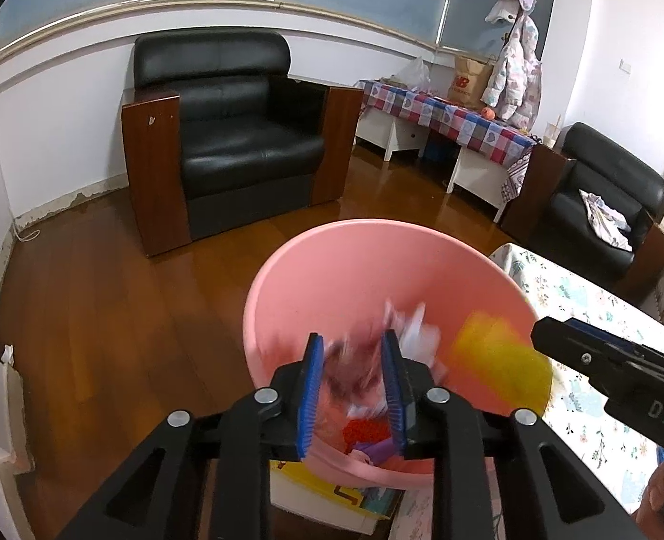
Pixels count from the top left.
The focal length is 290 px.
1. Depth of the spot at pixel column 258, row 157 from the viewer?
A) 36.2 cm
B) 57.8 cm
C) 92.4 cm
C
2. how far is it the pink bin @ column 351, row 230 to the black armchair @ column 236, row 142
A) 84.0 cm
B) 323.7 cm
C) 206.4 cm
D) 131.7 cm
A
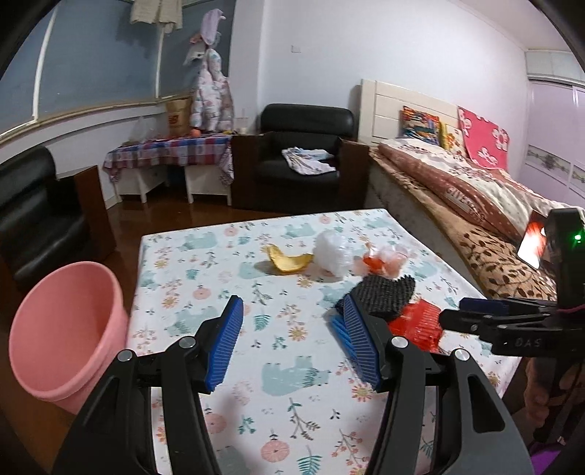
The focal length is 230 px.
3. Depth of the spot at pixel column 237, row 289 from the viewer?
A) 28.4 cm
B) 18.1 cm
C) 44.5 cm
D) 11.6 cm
A
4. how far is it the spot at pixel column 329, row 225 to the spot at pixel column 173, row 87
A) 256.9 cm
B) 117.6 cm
A
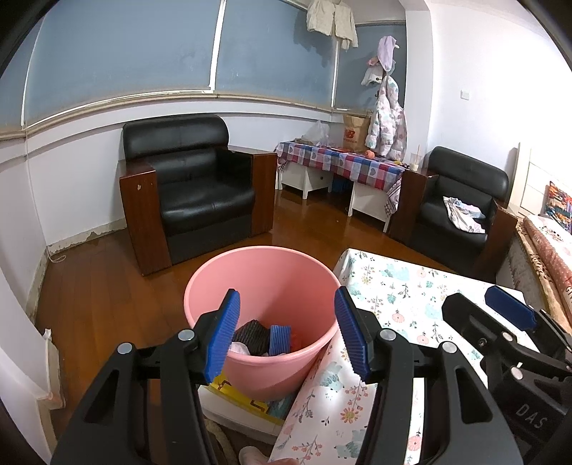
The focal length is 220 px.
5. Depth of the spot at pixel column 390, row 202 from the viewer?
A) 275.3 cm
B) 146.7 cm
B
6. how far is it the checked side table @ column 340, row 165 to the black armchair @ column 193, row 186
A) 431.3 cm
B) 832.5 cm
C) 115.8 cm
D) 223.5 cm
C
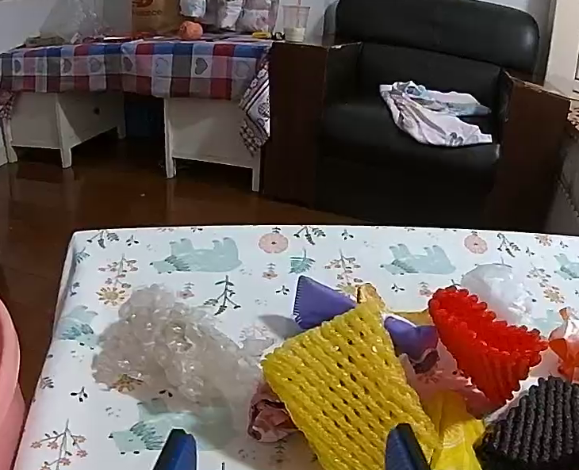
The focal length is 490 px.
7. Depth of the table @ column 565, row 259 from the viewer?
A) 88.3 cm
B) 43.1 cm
B
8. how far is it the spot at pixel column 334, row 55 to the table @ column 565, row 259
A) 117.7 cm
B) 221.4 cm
A
